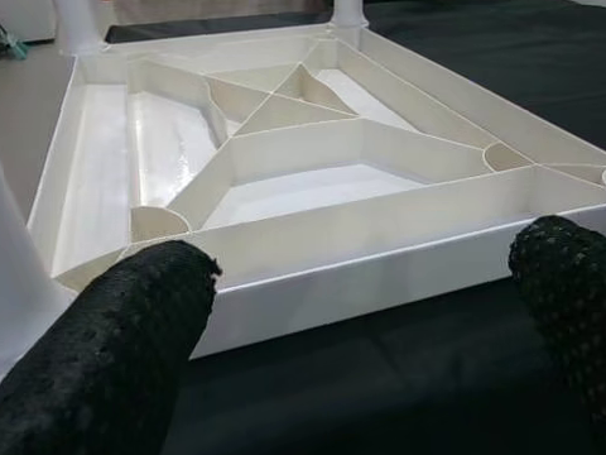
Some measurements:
1. Compare the point at 197,202 with the point at 94,372: which one is closer to the camera?
The point at 94,372.
2. How far away from the viewer does the point at 350,435 sit?
20.5 cm.
3. Depth estimate for the point at 250,425, please.
21.0 cm.
4. Work out how far the point at 354,85 is from the camera's viewpoint.
57.6 cm.
5. How much distance separates the camera from the point at 442,125?
42.5 cm.
6. distance from camera to the point at 112,140?
44.9 cm.
